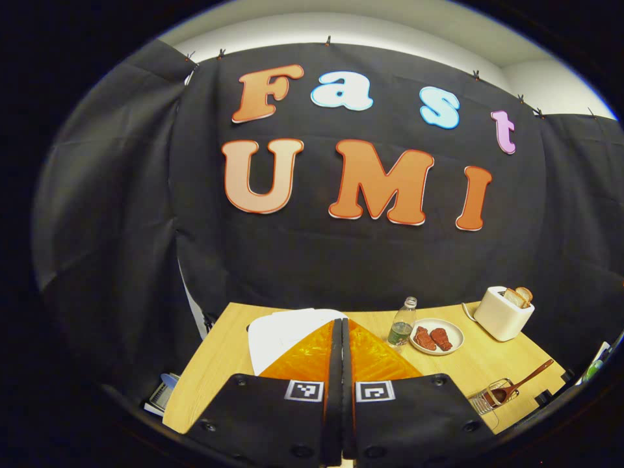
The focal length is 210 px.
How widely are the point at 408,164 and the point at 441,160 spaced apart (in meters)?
0.145

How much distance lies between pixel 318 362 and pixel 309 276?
718mm

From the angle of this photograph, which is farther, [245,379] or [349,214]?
[349,214]

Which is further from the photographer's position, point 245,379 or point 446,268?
point 446,268

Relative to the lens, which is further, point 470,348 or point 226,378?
point 470,348

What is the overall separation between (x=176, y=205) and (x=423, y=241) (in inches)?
41.45

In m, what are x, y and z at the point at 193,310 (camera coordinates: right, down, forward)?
(-0.637, 0.440, 0.895)

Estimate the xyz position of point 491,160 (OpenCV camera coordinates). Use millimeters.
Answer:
(750, -371, 590)

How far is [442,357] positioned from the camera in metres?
0.416

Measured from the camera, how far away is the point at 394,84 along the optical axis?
570 millimetres

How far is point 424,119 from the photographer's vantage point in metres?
0.596

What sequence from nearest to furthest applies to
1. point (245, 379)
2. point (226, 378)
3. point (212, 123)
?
point (245, 379) → point (226, 378) → point (212, 123)

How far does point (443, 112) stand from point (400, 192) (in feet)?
1.486

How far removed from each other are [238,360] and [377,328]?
46.8 centimetres

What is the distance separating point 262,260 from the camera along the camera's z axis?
80.8 centimetres

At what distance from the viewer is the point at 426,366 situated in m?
0.399

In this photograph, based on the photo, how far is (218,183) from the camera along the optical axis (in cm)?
77.1

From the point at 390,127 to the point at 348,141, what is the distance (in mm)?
173

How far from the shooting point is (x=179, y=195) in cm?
77.1

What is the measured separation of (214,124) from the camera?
70.1cm

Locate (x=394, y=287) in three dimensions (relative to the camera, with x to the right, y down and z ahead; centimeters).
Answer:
(32.8, 24.8, 76.7)

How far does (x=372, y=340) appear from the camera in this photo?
0.105 m

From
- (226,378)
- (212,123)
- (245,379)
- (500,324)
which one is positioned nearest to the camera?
(245,379)
